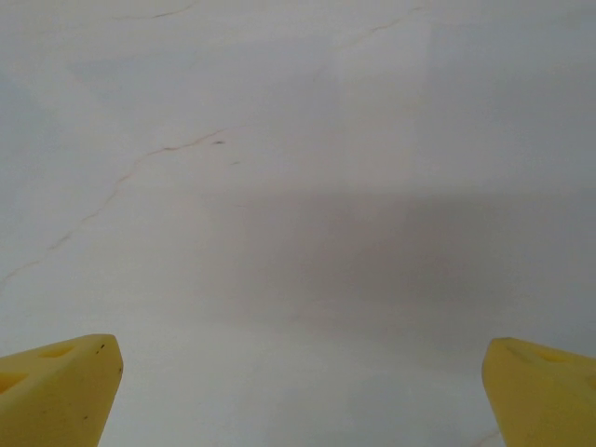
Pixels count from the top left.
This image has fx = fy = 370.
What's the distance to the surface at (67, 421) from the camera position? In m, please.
It's 0.074 meters away.
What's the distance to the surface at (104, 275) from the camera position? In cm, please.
That's 23.9 centimeters.
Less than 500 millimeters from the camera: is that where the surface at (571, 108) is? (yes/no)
Yes
